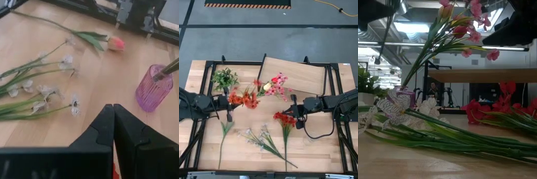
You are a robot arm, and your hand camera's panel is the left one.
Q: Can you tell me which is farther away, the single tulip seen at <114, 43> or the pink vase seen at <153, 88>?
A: The single tulip is the farther one.
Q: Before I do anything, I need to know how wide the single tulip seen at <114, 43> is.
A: Around 4.3 cm across.
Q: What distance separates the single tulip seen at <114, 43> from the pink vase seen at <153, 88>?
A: About 19.0 cm apart.
